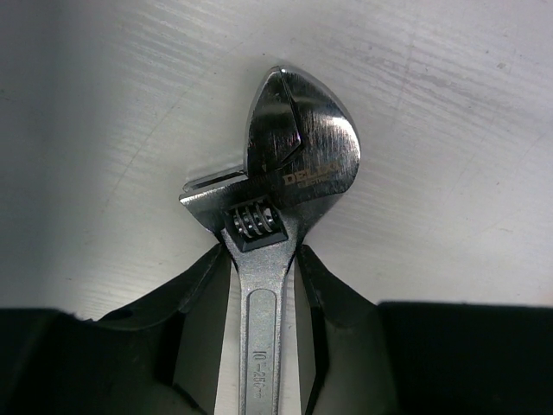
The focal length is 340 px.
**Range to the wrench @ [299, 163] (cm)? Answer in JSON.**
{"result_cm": 11.3}

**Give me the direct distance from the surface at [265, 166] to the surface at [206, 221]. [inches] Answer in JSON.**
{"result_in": 1.3}

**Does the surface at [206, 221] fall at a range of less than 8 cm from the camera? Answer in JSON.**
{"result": false}

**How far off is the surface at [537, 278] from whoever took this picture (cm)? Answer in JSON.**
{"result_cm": 16.1}

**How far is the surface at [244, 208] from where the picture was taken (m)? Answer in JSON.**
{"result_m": 0.124}

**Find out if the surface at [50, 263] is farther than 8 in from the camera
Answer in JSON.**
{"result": false}

